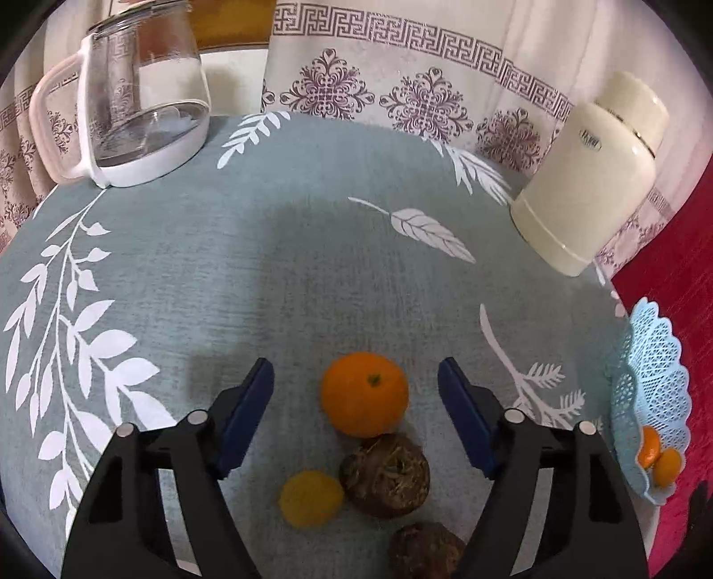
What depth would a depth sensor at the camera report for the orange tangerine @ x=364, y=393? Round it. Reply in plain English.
By my estimate, the orange tangerine @ x=364, y=393 is 4 inches from the camera.

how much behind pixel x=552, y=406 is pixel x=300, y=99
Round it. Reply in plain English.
With pixel x=552, y=406 set to zero depth, pixel x=300, y=99 sits at 7 inches.

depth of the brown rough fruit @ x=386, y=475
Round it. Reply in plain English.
The brown rough fruit @ x=386, y=475 is at a depth of 4 inches.

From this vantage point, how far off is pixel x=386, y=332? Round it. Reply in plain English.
The camera sees pixel x=386, y=332 at a depth of 6 inches.

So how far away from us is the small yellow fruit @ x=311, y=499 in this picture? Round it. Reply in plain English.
From the viewpoint of this photo, the small yellow fruit @ x=311, y=499 is 3 inches away.

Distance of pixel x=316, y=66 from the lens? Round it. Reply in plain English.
From the lens, pixel x=316, y=66 is about 11 inches away.

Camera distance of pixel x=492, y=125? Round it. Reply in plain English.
The estimated depth of pixel x=492, y=125 from the camera is 14 inches.

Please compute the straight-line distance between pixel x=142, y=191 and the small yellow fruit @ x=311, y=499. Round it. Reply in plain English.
The segment joining pixel x=142, y=191 and the small yellow fruit @ x=311, y=499 has a length of 11 inches.

